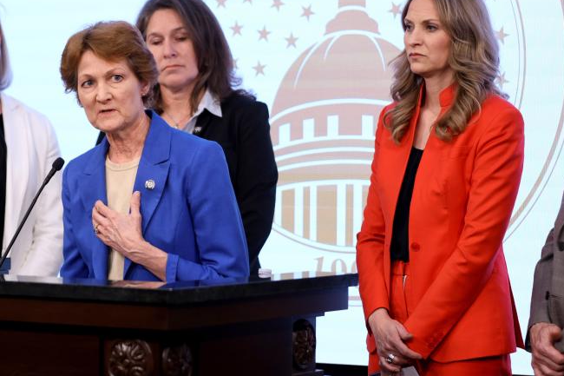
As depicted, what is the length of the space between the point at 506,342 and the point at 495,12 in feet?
4.85

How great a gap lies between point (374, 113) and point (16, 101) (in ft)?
4.26

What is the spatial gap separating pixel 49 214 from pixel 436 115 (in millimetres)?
1450

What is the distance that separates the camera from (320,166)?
3.90 meters

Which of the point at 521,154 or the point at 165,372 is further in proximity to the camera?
the point at 521,154

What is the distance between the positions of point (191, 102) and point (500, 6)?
3.79ft

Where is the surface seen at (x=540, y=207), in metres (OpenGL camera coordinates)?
(0.89, -0.07, -3.51)

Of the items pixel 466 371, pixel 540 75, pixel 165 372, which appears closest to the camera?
pixel 165 372

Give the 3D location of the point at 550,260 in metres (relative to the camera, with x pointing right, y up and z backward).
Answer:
(0.68, -0.18, -2.59)

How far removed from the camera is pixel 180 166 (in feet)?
8.10

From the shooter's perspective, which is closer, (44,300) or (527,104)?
(44,300)

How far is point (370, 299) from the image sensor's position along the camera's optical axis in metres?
2.61

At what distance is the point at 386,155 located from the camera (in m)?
2.69

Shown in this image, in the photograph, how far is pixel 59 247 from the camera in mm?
3424

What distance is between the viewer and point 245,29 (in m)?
4.02

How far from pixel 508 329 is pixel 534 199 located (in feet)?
3.58

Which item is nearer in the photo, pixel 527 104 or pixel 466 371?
pixel 466 371

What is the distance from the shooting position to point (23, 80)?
180 inches

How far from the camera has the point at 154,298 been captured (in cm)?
190

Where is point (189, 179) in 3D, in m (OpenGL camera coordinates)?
(-0.22, 0.02, -2.46)

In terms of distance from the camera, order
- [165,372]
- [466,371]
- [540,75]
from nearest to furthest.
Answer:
[165,372], [466,371], [540,75]

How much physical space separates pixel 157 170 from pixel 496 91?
90cm

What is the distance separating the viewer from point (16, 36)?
15.1 feet
